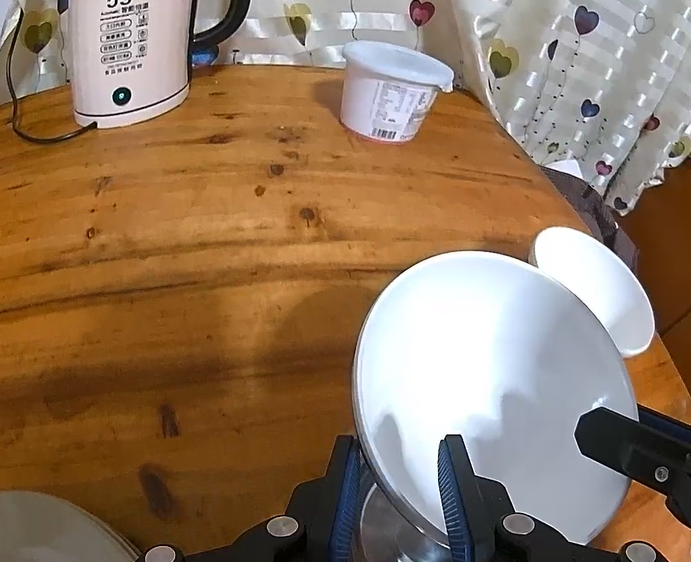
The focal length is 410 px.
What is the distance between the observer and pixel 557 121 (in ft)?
2.57

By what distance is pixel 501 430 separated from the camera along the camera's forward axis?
156 millimetres

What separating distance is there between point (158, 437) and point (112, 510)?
0.05m

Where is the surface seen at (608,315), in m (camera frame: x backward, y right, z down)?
(-0.273, 0.207, 0.021)

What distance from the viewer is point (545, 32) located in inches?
20.54

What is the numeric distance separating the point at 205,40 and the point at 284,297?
339mm

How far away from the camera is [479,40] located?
493 millimetres

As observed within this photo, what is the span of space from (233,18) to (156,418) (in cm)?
41.6

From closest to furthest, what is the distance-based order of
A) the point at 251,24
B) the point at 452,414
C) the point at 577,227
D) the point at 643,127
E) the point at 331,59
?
the point at 452,414 < the point at 577,227 < the point at 251,24 < the point at 331,59 < the point at 643,127

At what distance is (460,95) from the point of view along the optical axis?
23.52 inches

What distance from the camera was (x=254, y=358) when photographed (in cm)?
22.8

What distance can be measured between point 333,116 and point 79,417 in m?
0.39

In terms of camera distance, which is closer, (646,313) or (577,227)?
(646,313)

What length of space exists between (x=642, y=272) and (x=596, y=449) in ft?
3.37

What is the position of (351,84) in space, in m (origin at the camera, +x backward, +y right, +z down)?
(-0.385, 0.001, -0.204)

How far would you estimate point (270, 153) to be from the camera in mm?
367

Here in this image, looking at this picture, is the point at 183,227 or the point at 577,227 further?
the point at 577,227

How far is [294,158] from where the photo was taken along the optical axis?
36.8 cm

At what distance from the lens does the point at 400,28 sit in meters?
0.56

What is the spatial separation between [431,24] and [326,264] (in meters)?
0.52

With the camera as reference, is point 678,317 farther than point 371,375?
Yes

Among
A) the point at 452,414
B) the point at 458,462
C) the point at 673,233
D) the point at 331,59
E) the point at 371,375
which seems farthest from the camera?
the point at 673,233

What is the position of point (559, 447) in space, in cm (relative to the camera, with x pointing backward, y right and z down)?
(-13.8, 8.7, 6.6)
